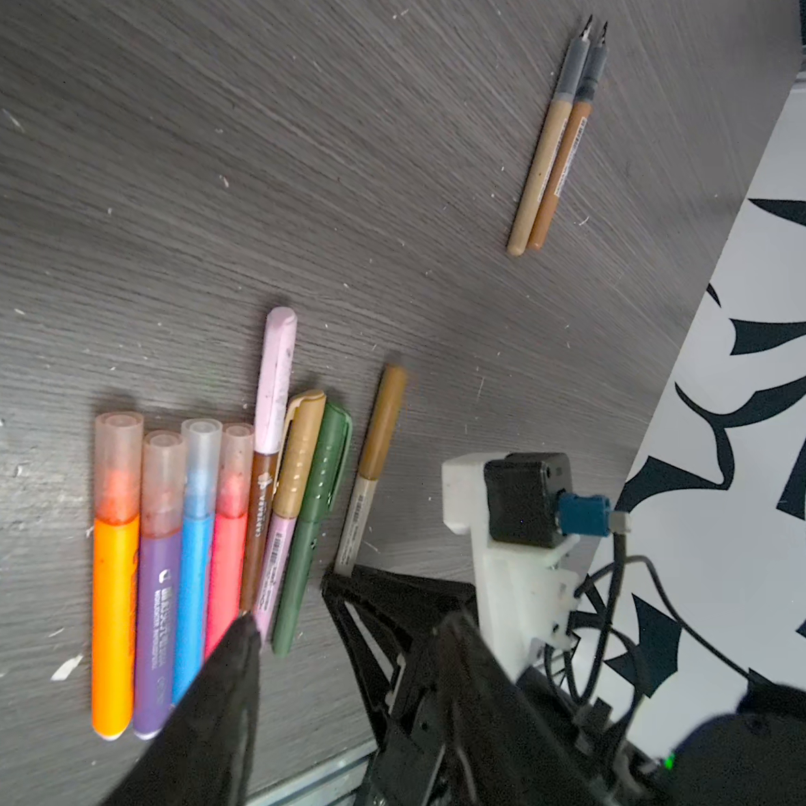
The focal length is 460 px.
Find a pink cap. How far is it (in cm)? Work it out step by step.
Position in the image: (281, 323)
Endpoints: (265, 454), (283, 306)
Size in the image = sqrt((283 - 265)**2 + (454 - 306)**2) = 149 px
True size ~ 5.9 cm
Distance from the camera = focal length * true size / size in the image = 460 * 5.9 / 149 = 18.2 cm
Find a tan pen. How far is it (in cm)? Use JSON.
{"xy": [595, 61], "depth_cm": 26.8}
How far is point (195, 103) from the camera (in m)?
0.152
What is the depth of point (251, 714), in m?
0.091
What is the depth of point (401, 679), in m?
0.206
